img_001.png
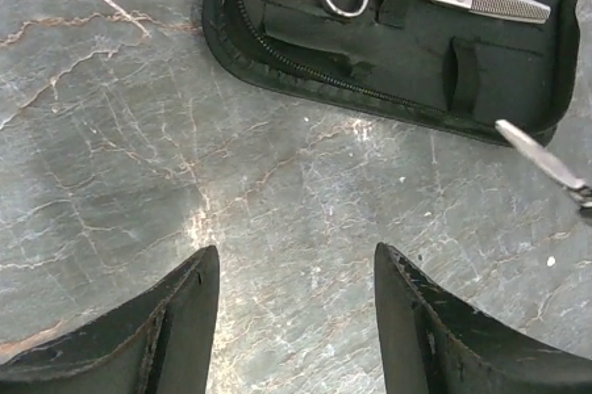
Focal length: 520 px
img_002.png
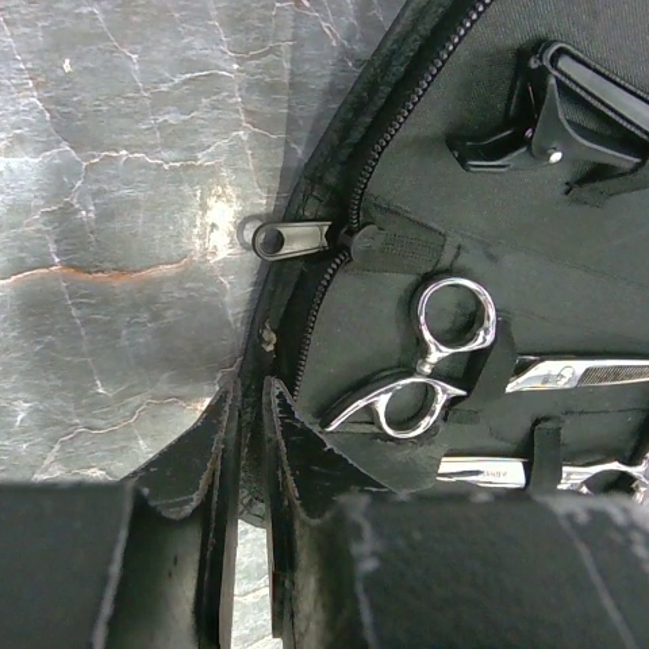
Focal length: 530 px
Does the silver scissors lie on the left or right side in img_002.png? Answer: right
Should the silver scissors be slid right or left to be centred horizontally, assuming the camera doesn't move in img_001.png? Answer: left
